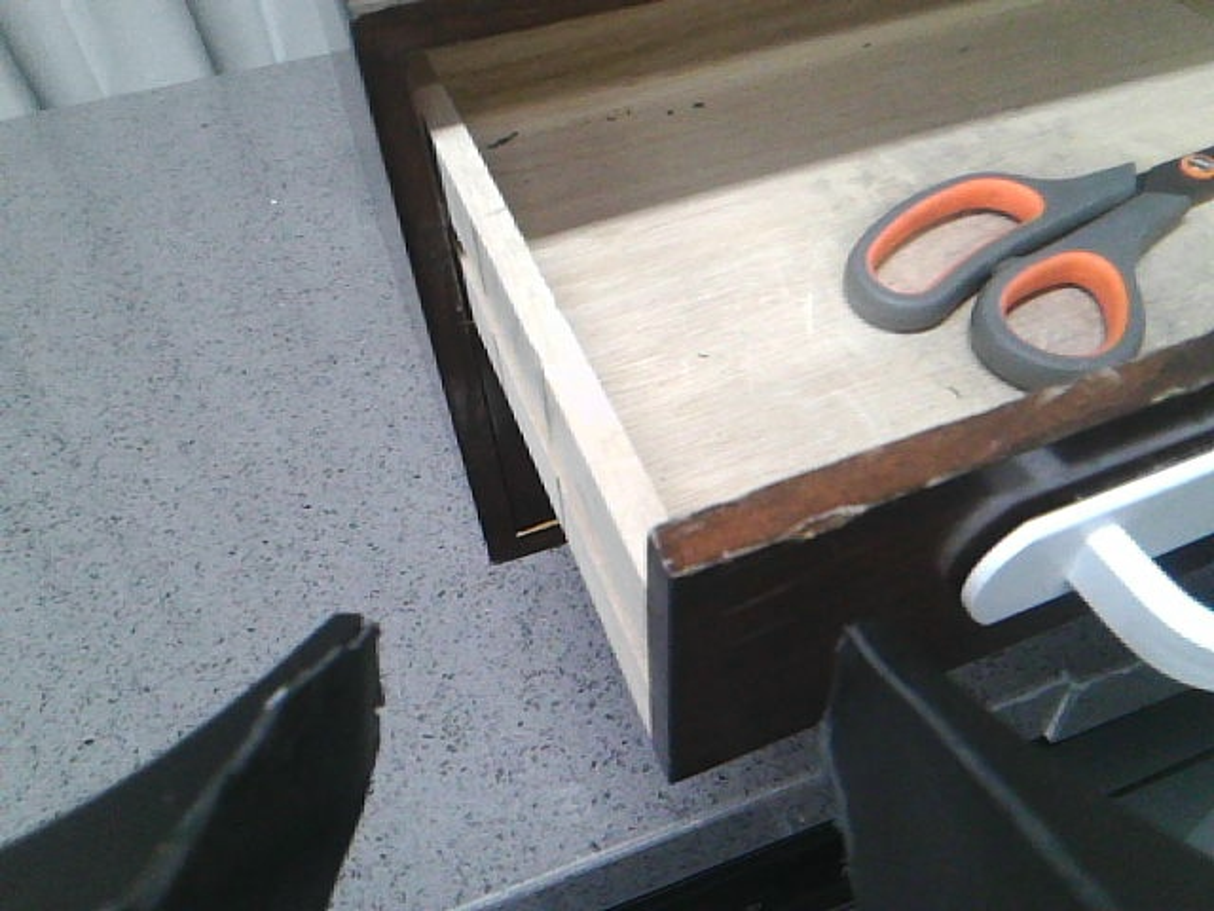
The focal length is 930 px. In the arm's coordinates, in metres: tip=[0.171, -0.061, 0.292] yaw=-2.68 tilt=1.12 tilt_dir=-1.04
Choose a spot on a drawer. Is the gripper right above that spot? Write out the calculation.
Drawer: at (759, 572)
Going straight down, the gripper lands: below the image
Gap right in the image ≈ 0.022 m
Gap up in the image ≈ 0.022 m
Image right, in the arm's axes = (cos(yaw), sin(yaw)) = (cos(-2.68), sin(-2.68)) = (-0.895, -0.445)
Image up, in the arm's axes = (-sin(yaw), cos(yaw)) = (0.445, -0.895)
Move = gap right × image right + gap up × image up = 0.022 × (-0.895, -0.445) + 0.022 × (0.445, -0.895) = (-0.010, -0.029) m
New position = tip + move = (0.171, -0.061) + (-0.010, -0.029) = (0.161, -0.090) m
Distance to move = √((-0.010)² + (-0.029)²) = 0.031 m
Lined up (within 0.02 m)? 0.031 ≥ 0.02, so no
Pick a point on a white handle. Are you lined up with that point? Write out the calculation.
White handle: at (1091, 551)
Going straight down, the gripper lands: below the image
Gap right in the image ≈ 0.080 m
Gap up in the image ≈ 0.038 m
Image right, in the arm's axes = (cos(yaw), sin(yaw)) = (cos(-2.68), sin(-2.68)) = (-0.895, -0.445)
Image up, in the arm's axes = (-sin(yaw), cos(yaw)) = (0.445, -0.895)
Move = gap right × image right + gap up × image up = 0.080 × (-0.895, -0.445) + 0.038 × (0.445, -0.895) = (-0.055, -0.070) m
New position = tip + move = (0.171, -0.061) + (-0.055, -0.070) = (0.116, -0.131) m
Distance to move = √((-0.055)² + (-0.070)²) = 0.089 m
Lined up (within 0.02 m)? 0.089 ≥ 0.02, so no
